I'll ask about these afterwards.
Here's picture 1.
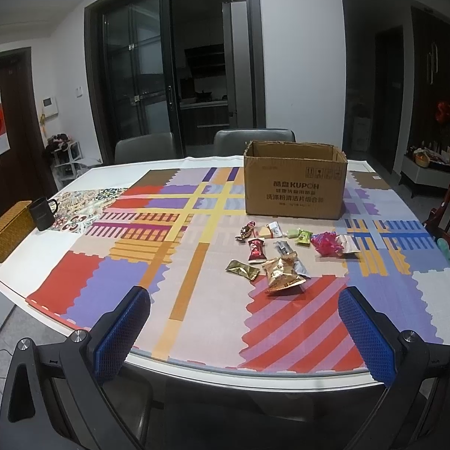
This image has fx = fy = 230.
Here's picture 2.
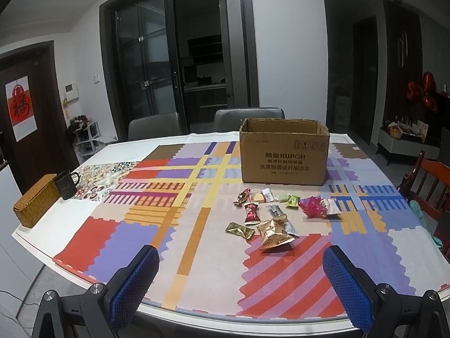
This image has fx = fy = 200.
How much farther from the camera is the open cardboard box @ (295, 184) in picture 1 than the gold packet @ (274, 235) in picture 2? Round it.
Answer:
14cm
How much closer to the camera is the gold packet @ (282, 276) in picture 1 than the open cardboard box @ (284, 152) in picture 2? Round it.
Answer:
13cm
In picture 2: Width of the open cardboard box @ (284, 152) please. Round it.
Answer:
23cm
